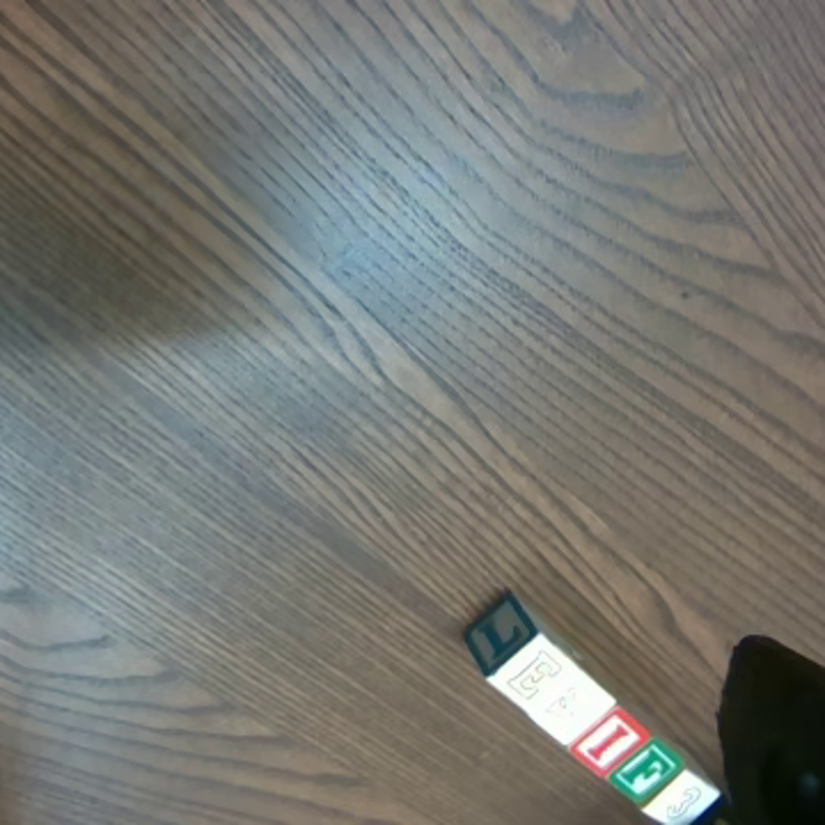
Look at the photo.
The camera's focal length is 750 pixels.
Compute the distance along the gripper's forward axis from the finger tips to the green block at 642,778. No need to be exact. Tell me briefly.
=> Around 161 mm forward.
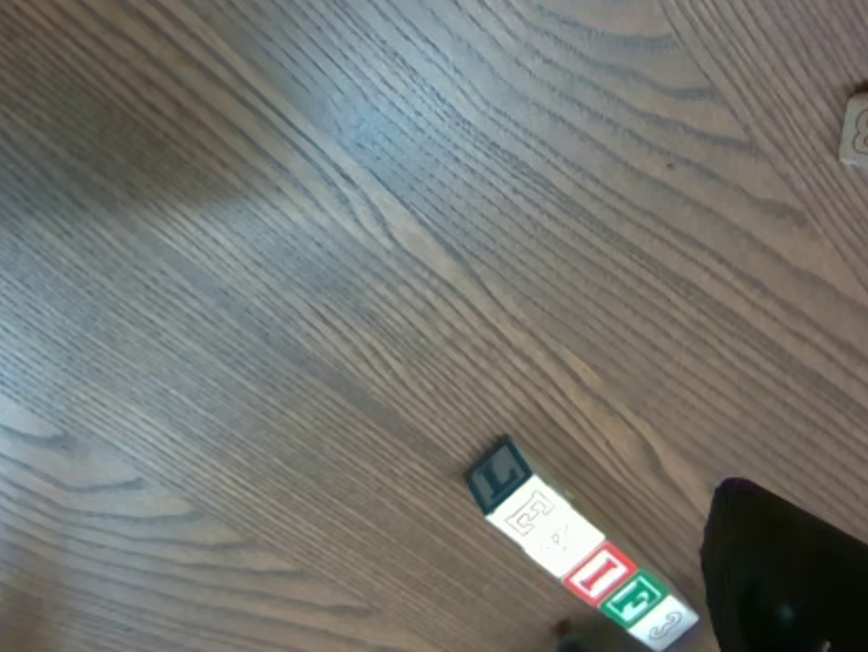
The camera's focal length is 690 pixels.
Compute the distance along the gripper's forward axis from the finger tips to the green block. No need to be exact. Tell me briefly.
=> Around 162 mm forward.
